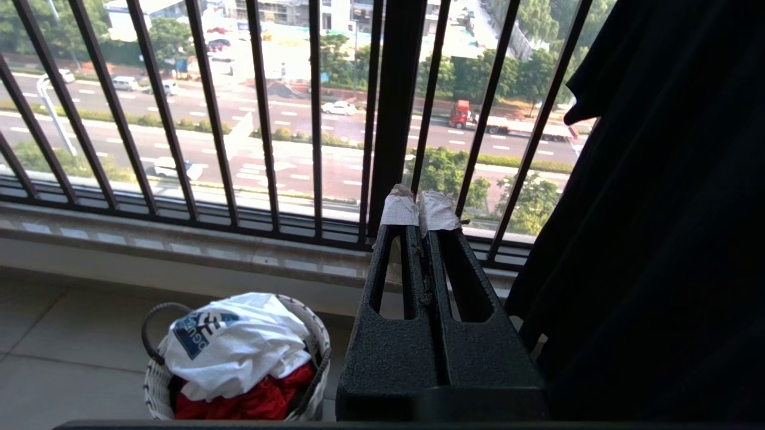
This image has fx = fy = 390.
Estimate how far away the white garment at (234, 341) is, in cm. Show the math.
Physical span: about 19.6 cm
Edges: (218, 301), (252, 387)
Apparent span = sqrt((252 - 218)^2 + (387 - 301)^2) = 92 px
Distance from the camera = focal length * physical span / apparent span = 390 * 19.6 / 92 = 83.1 cm
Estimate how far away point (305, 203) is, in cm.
115.0
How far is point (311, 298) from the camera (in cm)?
122.3
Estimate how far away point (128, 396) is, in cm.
108.7
